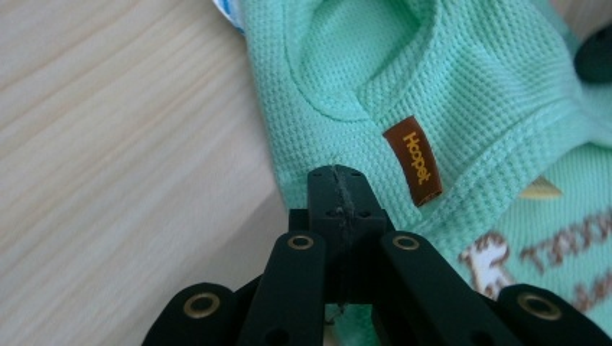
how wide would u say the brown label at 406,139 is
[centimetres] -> 1.0
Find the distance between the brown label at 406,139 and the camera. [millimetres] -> 105
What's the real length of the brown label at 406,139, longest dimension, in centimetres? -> 2.8
